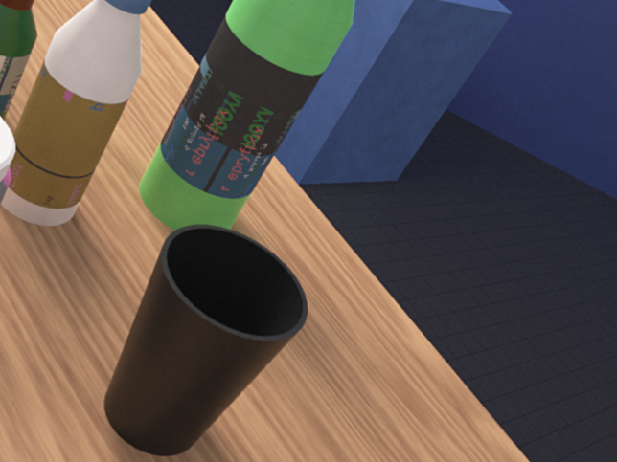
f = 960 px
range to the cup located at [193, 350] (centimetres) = 47
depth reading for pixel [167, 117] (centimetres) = 81
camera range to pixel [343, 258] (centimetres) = 78
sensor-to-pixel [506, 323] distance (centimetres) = 223
